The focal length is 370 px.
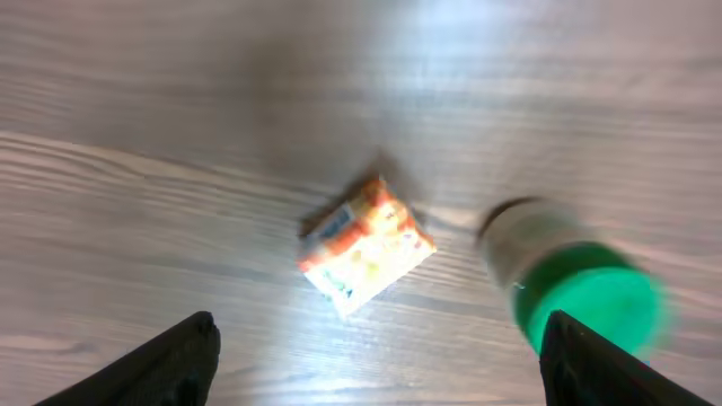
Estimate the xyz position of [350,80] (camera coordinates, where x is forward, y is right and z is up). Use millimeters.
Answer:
(204, -7, 69)

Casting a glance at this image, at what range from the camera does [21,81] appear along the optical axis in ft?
0.660

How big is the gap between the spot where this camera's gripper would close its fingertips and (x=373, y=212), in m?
0.113

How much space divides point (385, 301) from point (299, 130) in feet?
0.444

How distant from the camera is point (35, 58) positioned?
197 millimetres

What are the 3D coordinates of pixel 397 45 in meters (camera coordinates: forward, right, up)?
(0.197, 0.019, 0.085)

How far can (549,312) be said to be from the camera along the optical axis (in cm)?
17.0

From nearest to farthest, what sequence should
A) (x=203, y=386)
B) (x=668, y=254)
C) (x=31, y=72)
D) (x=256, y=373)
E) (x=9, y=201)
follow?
(x=203, y=386), (x=31, y=72), (x=9, y=201), (x=668, y=254), (x=256, y=373)

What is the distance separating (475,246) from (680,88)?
14.7 cm

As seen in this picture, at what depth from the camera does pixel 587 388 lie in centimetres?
7.1

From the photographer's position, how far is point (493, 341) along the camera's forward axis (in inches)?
11.08

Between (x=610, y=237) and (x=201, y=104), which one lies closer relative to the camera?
(x=201, y=104)

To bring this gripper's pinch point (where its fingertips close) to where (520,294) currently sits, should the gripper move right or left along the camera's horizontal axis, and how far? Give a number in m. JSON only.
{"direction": "right", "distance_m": 0.081}

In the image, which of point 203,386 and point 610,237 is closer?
point 203,386

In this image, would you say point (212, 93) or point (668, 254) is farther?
point (668, 254)

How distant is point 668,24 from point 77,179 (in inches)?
13.82

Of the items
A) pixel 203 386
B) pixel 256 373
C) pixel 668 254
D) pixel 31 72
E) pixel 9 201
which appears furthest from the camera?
pixel 256 373

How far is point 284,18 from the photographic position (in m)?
0.191

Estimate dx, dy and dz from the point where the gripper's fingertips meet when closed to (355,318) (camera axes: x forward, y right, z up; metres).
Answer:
(0.175, -0.004, -0.051)

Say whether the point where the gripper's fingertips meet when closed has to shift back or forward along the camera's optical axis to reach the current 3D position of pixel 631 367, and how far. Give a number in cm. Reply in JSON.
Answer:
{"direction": "back", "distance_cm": 3.2}

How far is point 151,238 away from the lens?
0.242m

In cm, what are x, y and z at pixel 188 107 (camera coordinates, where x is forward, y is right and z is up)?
(20.8, -9.9, 5.5)

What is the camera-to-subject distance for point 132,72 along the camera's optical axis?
200 mm

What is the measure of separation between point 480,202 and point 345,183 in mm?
86

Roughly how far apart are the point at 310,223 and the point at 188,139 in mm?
89

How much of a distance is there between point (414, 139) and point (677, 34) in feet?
0.493

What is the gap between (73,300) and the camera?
26.2 cm
